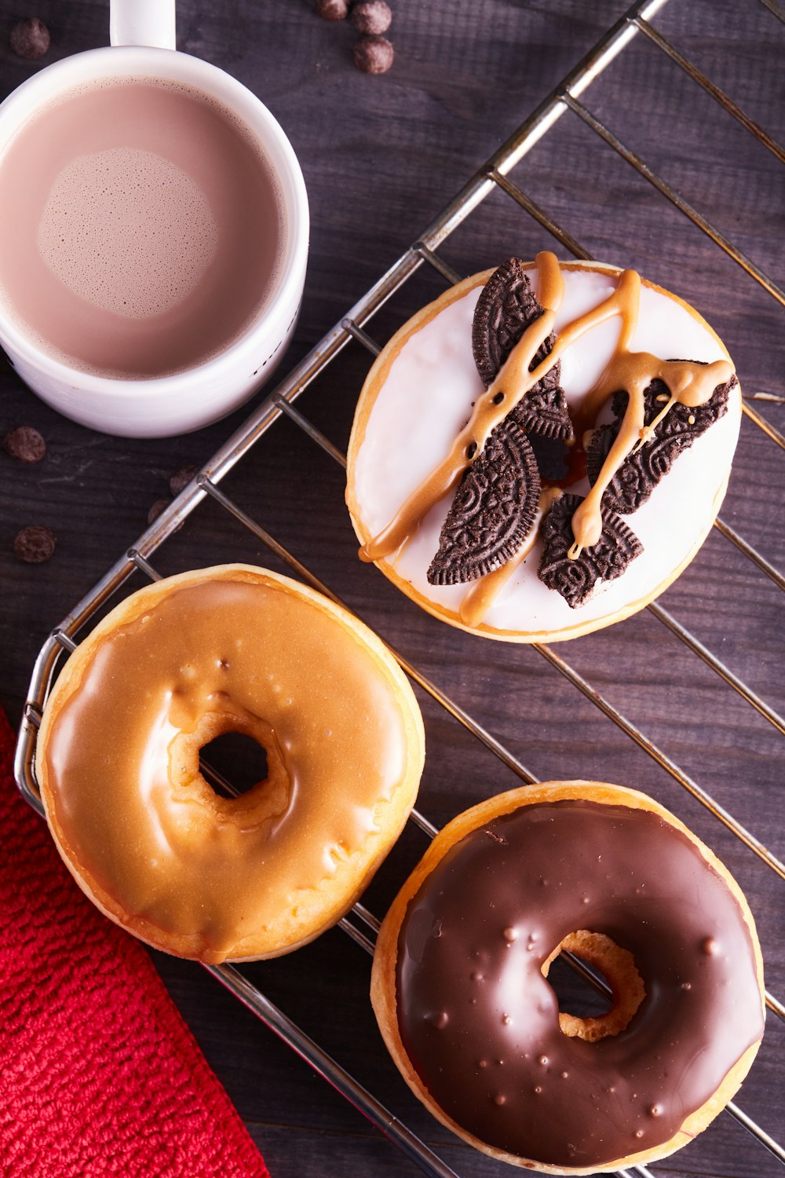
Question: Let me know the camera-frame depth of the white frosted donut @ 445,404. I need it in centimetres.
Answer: 35.9 centimeters

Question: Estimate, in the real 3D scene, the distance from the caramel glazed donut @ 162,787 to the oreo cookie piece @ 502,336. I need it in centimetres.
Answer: 12.7 centimeters

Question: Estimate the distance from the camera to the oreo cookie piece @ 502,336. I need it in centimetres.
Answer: 35.1 centimeters

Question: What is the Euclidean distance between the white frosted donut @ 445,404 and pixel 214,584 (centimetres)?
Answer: 6.7 centimeters

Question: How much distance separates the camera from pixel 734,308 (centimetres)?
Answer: 41.0 centimeters

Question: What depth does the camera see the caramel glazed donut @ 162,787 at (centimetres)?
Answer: 36.4 centimeters

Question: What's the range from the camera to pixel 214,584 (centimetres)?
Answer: 36.4 centimeters

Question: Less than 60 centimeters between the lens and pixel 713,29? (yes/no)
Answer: yes

